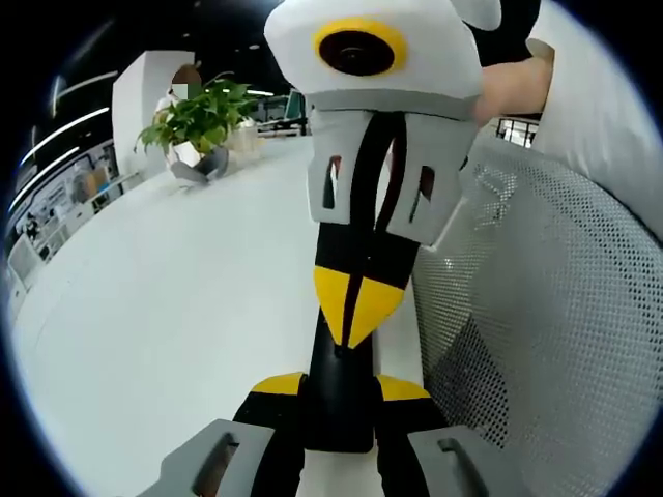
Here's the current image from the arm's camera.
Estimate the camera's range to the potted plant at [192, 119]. 38.0 cm
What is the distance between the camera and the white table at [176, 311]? 15.8 cm
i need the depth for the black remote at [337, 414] 9.1 cm
